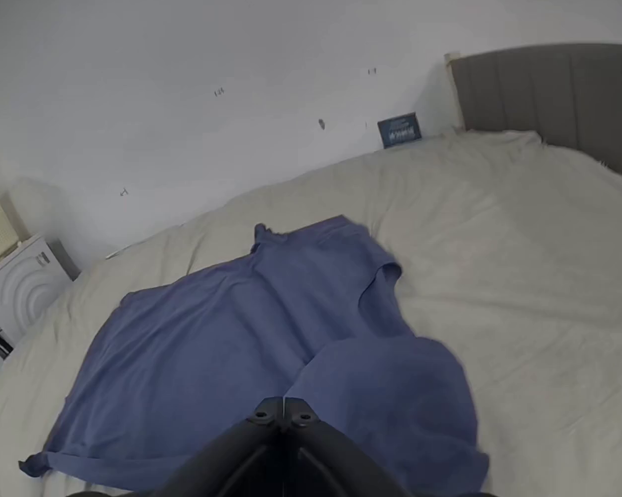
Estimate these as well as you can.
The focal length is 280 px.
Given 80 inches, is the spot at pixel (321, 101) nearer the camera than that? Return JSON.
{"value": true}
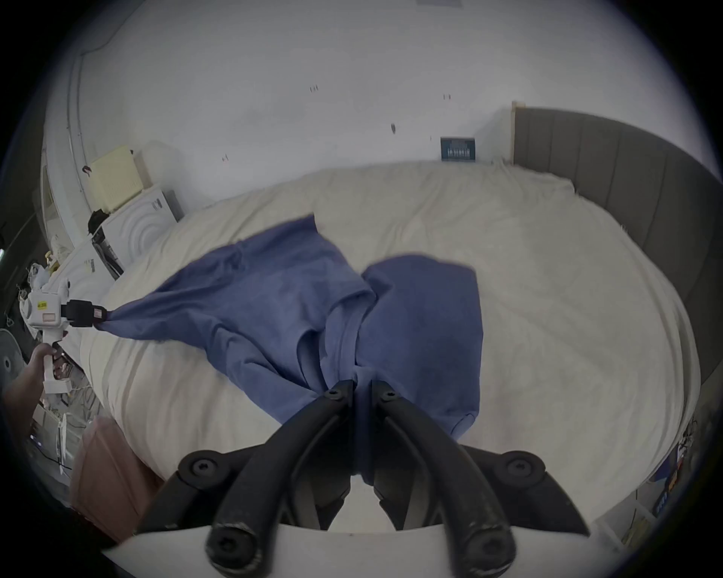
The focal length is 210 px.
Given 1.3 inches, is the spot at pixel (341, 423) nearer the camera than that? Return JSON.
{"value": false}
